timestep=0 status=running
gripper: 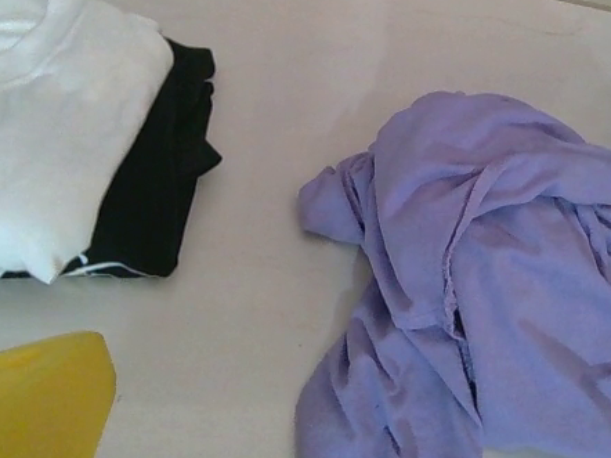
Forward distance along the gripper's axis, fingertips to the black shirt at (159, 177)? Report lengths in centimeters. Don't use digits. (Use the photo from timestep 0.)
nineteen centimetres
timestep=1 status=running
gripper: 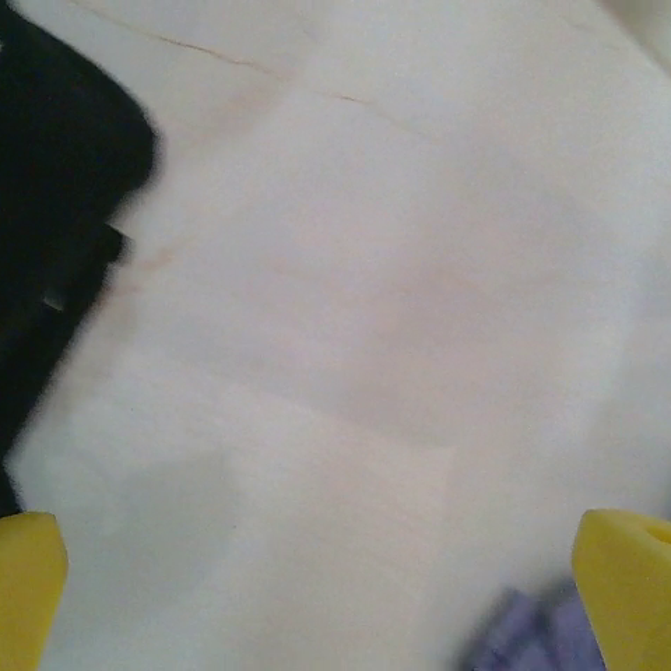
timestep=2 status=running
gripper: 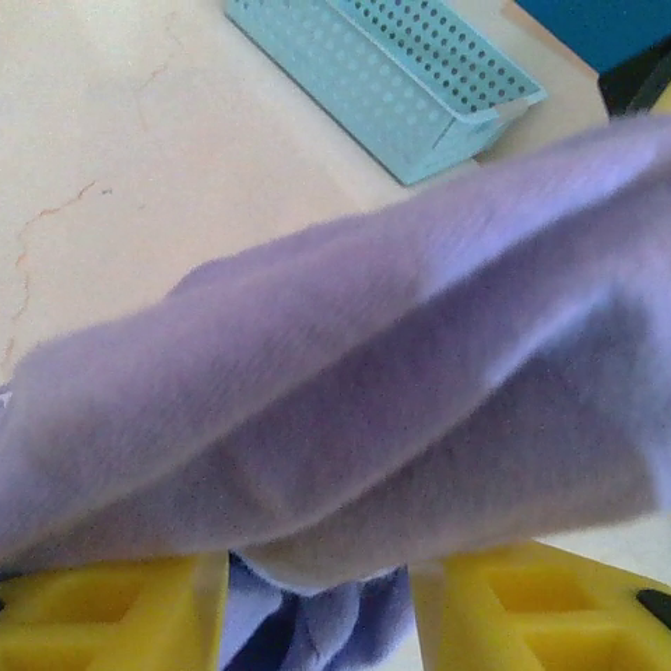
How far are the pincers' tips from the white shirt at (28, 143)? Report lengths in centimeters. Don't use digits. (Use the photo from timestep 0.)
twenty-four centimetres
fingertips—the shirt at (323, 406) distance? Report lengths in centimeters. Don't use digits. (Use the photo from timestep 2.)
four centimetres
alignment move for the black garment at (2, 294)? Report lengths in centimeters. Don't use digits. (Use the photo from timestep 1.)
six centimetres left, then three centimetres up
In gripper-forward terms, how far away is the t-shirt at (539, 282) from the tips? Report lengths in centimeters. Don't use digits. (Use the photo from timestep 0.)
sixteen centimetres
